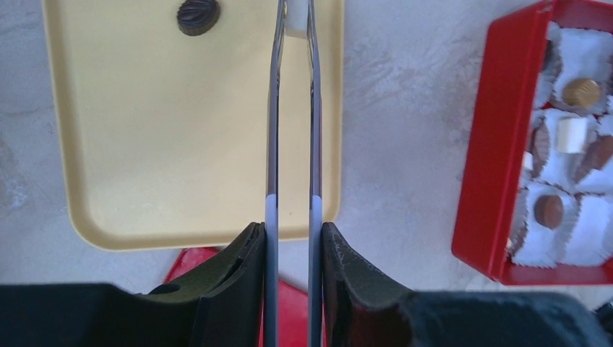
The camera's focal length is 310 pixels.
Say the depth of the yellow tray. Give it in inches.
9.8 inches
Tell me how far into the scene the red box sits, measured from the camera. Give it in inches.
10.4 inches
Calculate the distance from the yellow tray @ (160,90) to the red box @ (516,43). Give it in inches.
11.9 inches
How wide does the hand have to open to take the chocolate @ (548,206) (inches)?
1.2 inches
